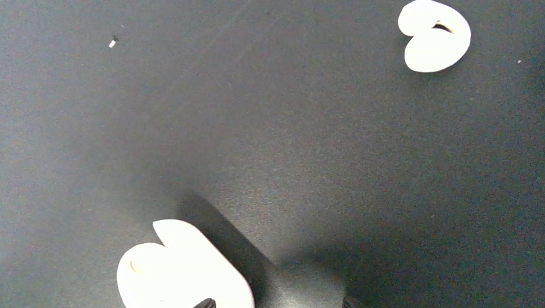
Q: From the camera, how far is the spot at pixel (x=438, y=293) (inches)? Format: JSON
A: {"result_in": 3.9}
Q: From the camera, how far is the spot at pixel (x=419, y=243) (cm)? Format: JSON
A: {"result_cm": 10.3}
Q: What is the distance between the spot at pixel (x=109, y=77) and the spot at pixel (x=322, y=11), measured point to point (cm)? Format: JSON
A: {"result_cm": 14.6}
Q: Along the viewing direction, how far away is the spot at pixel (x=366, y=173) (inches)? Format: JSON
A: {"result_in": 4.5}
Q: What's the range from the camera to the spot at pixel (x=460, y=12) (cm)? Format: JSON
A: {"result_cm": 10.8}
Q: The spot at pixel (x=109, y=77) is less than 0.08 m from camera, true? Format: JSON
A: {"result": false}
